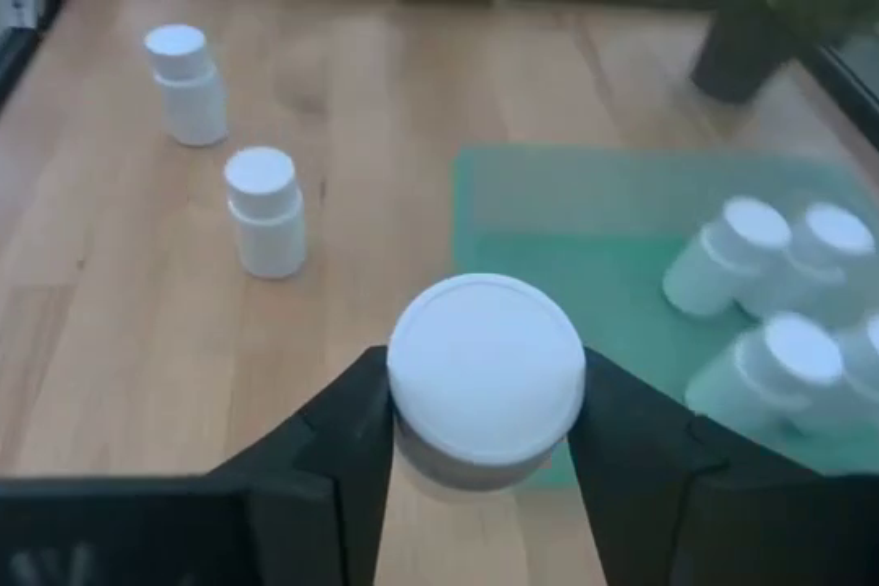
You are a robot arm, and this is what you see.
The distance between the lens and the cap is 4in.
